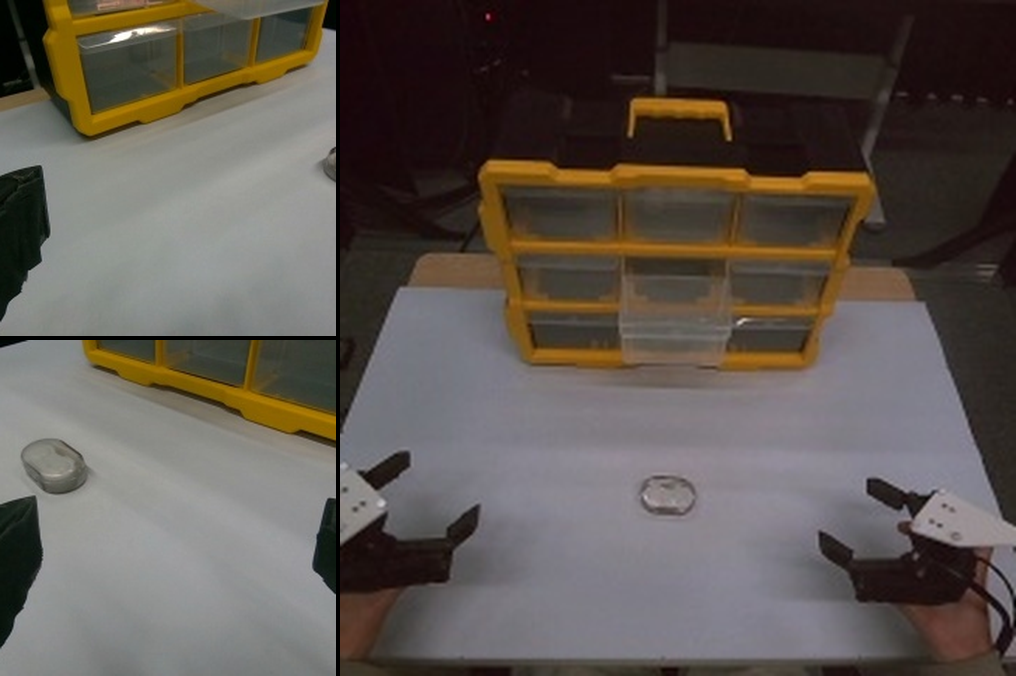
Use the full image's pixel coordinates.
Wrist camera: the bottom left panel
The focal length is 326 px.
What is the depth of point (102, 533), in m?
0.228
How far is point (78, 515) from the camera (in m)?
0.243
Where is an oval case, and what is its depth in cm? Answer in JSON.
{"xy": [54, 466], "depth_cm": 26.0}
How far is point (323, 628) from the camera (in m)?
0.170
